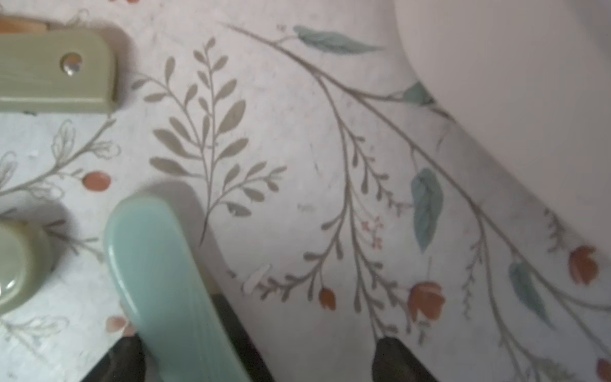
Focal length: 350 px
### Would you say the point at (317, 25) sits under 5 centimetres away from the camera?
no

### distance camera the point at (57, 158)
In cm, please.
That's 9.1 centimetres.

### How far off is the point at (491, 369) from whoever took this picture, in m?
0.120 metres, roughly.

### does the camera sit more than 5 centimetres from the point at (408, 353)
yes

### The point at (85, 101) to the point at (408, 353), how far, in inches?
That's roughly 4.0 inches.

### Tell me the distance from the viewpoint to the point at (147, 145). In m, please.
Around 0.096 metres.

